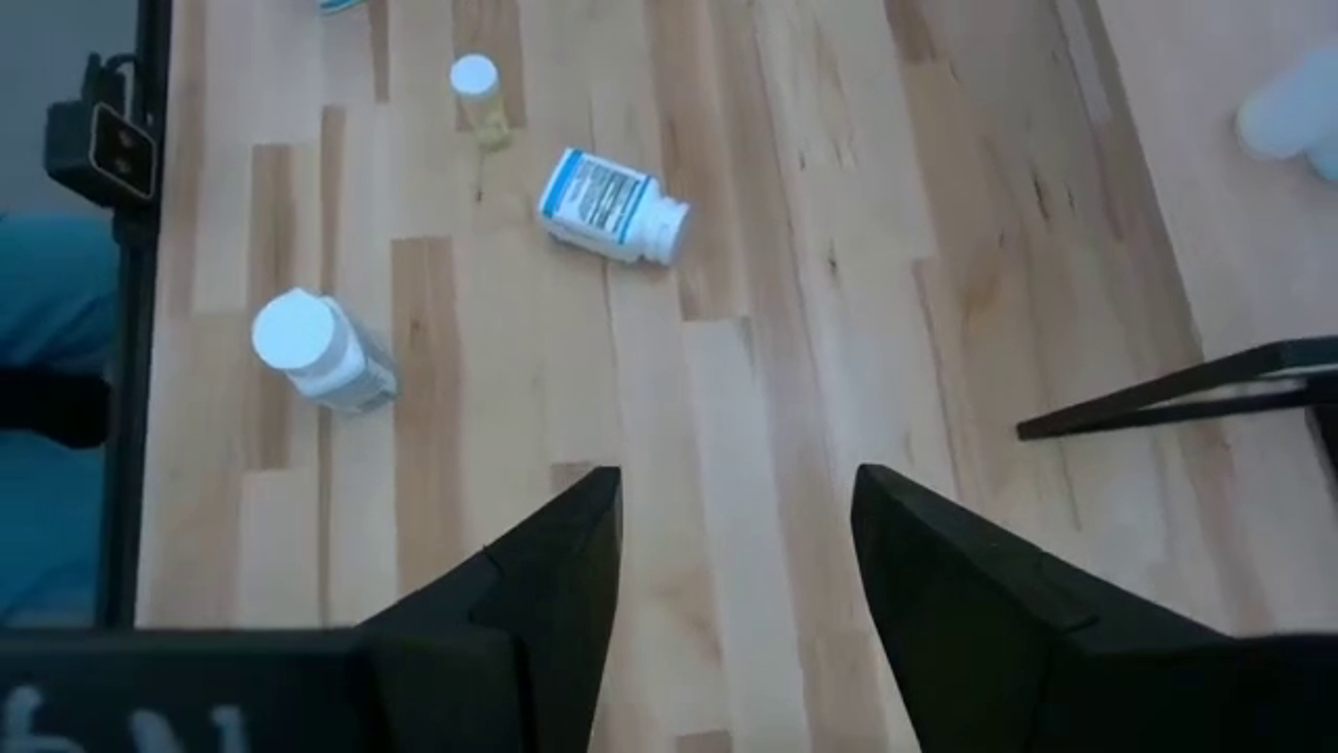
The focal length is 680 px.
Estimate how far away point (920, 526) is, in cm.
8.2
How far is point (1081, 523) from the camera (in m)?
0.406
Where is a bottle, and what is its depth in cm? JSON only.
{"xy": [607, 208], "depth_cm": 39.9}
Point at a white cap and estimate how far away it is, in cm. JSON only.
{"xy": [300, 337], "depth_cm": 32.6}
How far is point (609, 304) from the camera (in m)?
0.426
